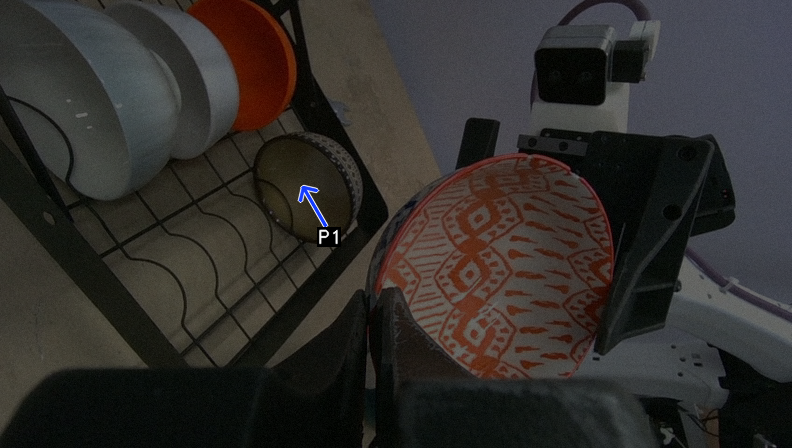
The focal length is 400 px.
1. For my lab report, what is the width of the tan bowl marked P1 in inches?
Approx. 4.4 inches.
